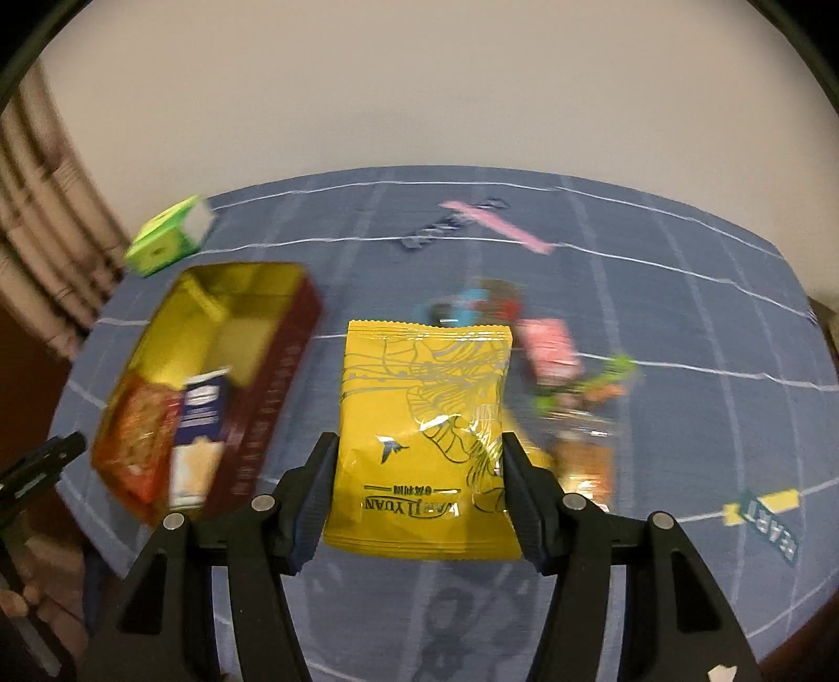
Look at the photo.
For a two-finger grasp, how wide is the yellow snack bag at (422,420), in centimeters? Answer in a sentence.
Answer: The real-world width of the yellow snack bag at (422,420) is close to 5.6 cm.
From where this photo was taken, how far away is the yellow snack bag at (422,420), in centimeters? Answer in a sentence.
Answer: The yellow snack bag at (422,420) is at a depth of 11.1 cm.
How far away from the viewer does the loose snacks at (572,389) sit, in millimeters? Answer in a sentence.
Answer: The z-distance from the camera to the loose snacks at (572,389) is 198 mm.
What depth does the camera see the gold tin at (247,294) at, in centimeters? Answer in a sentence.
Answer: The gold tin at (247,294) lies at roughly 30.3 cm from the camera.
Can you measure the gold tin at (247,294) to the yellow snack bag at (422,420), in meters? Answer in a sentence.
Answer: The Euclidean distance from the gold tin at (247,294) to the yellow snack bag at (422,420) measures 0.278 m.
